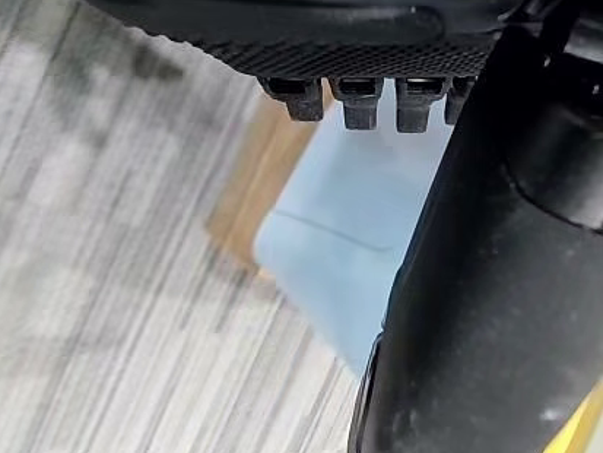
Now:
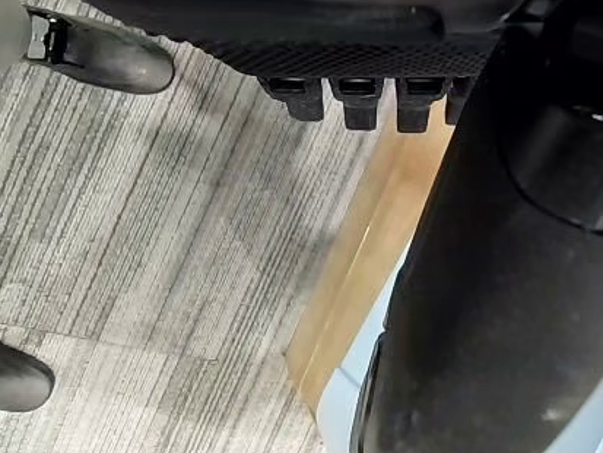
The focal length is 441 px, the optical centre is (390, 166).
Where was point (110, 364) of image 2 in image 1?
[36, 225]
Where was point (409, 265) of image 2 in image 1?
on the gripper
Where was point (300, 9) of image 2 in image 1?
on the gripper
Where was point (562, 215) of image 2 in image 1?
on the gripper
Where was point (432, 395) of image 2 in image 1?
on the gripper
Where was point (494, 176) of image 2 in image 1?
on the gripper
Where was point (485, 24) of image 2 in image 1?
on the gripper
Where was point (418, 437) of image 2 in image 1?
on the gripper
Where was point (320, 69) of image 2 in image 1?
on the gripper
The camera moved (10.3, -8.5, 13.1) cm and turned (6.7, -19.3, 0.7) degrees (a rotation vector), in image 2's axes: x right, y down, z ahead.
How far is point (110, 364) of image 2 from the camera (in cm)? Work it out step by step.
Same point in image 1: (36, 225)
Lens distortion: small
With the camera's turn undone = (36, 225) rotated by (-6.7, 19.3, -0.7) degrees = (231, 267)
Parallax in x = 231 - 110 = 121 px
Pixels from centre = 231 - 390 = -159 px
Depth = (focal length * move right - pixels from centre * move ahead) / parallax = (441 * 10.3 - (-159) * 13.1) / 121 = (4542.3 - (-2082.9)) / 121 = 6625.2 / 121 = 54.8 cm
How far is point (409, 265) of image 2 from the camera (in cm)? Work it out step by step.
Same point in image 1: it moves with the camera, so can't triangulate
Estimated depth ≈ 8.1 cm
